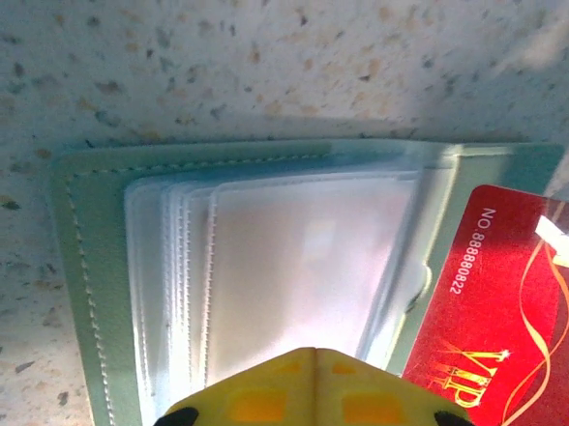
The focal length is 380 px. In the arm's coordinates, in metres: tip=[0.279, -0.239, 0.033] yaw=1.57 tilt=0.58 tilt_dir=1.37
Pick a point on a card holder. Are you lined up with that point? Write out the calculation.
Card holder: pixel (92, 290)
Going straight down, the gripper lands at: (281, 324)
Offset right in the picture ≈ -0.040 m
Offset up in the picture ≈ 0.028 m
Picture right, in the arm's axes = (cos(yaw), sin(yaw)) = (cos(1.57), sin(1.57)) = (0.001, 1.000)
Picture up, in the arm's axes = (-sin(yaw), cos(yaw)) = (-1.000, 0.001)
Move = offset right × picture right + offset up × picture up = -0.040 × (0.001, 1.000) + 0.028 × (-1.000, 0.001) = (-0.028, -0.040) m
Target = tip + move = (0.279, -0.239) + (-0.028, -0.040) = (0.251, -0.279) m
Distance to move = √((-0.028)² + (-0.040)²) = 0.049 m
Lined up (within 0.02 m)? 0.049 ≥ 0.02, so no
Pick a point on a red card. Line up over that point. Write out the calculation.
Red card: pixel (503, 309)
Going straight down, the gripper lands at: (281, 324)
Offset right in the picture ≈ 0.053 m
Offset up in the picture ≈ 0.004 m
Picture right, in the arm's axes = (cos(yaw), sin(yaw)) = (cos(1.57), sin(1.57)) = (0.001, 1.000)
Picture up, in the arm's axes = (-sin(yaw), cos(yaw)) = (-1.000, 0.001)
Move = offset right × picture right + offset up × picture up = 0.053 × (0.001, 1.000) + 0.004 × (-1.000, 0.001) = (-0.004, 0.053) m
Target = tip + move = (0.279, -0.239) + (-0.004, 0.053) = (0.275, -0.186) m
Distance to move = √((-0.004)² + 0.053²) = 0.053 m
Lined up before the move (within 0.02 m)? 0.053 ≥ 0.02, so no
